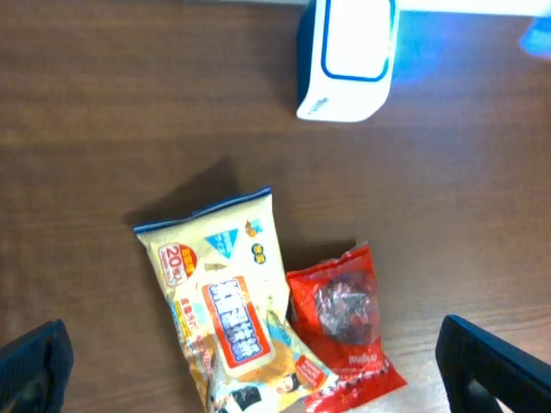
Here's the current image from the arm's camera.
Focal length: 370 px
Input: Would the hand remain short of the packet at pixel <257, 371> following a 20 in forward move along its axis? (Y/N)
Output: N
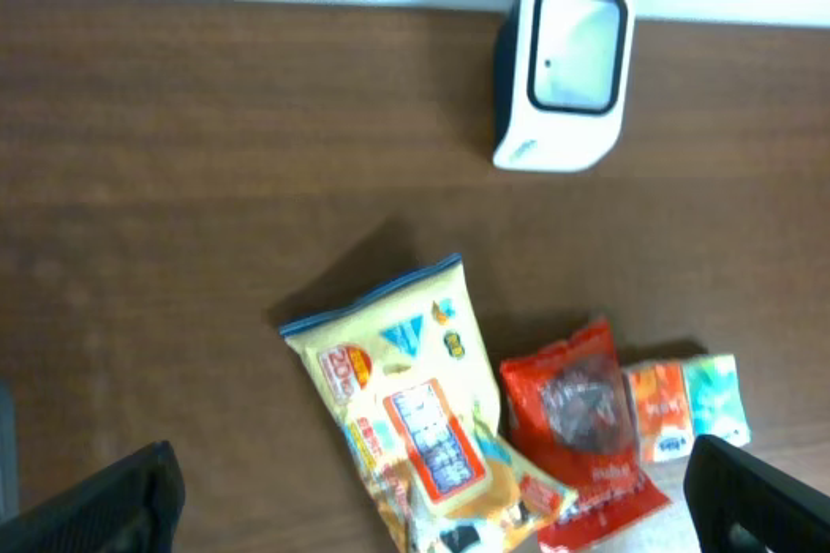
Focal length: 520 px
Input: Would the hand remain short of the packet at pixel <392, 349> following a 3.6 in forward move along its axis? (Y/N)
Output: Y
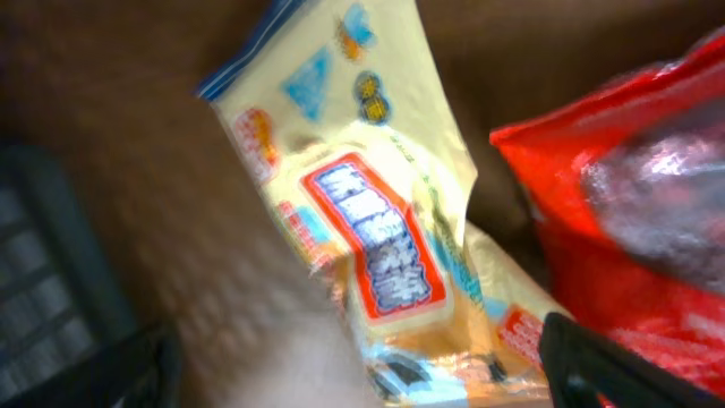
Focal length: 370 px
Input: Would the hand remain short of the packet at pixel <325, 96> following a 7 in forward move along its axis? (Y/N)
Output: N
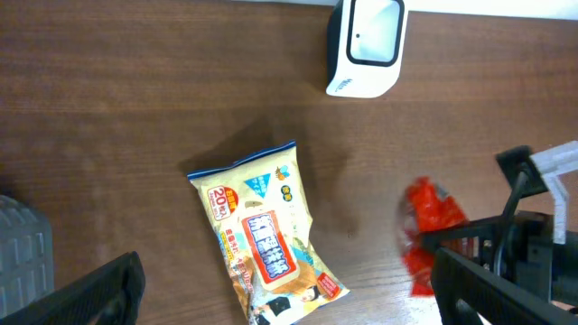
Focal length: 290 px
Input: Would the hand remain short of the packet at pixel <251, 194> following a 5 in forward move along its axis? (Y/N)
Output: Y
